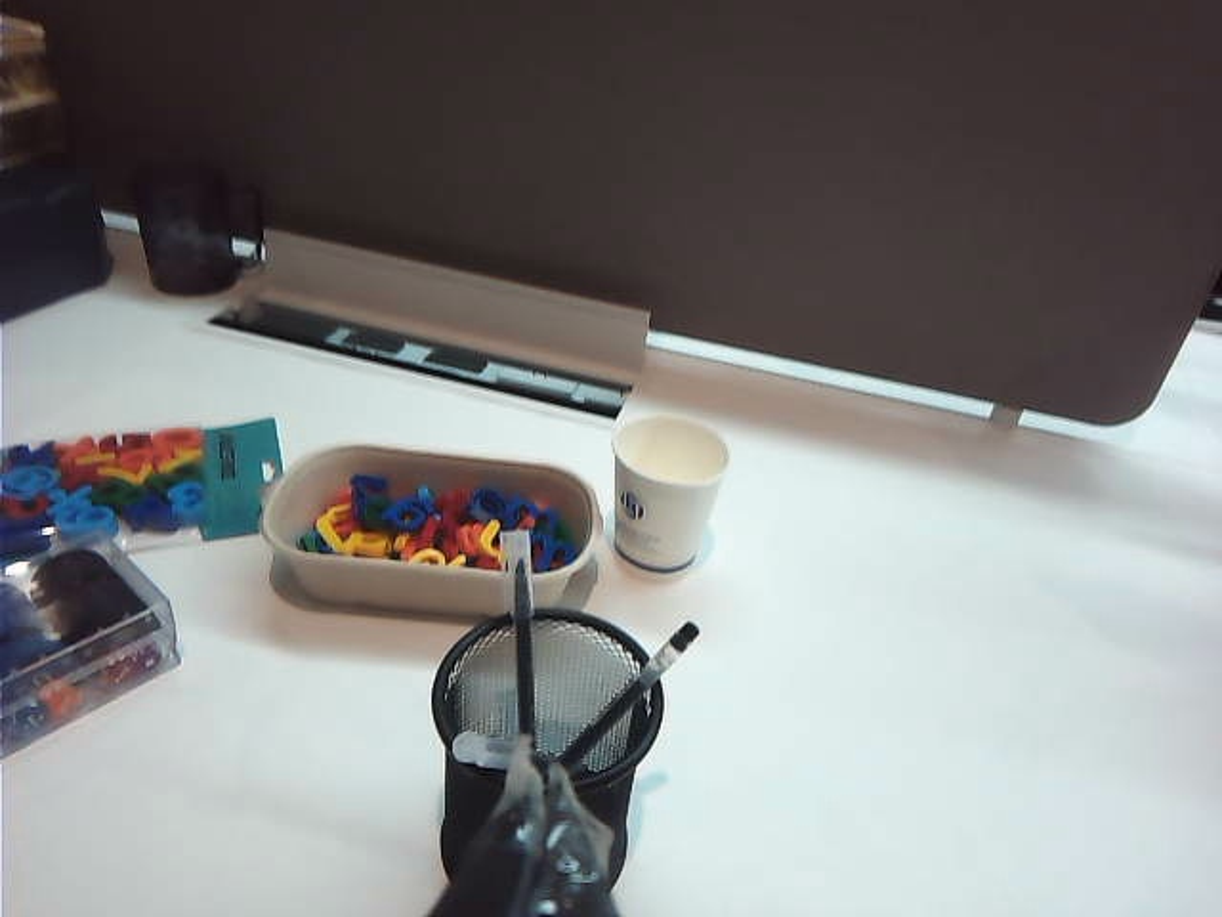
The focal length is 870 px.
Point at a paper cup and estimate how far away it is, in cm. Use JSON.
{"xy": [673, 459], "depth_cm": 54.7}
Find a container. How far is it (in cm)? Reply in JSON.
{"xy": [340, 581], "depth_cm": 47.6}
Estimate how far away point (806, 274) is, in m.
0.726
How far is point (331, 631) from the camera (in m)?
0.483
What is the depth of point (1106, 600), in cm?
58.0
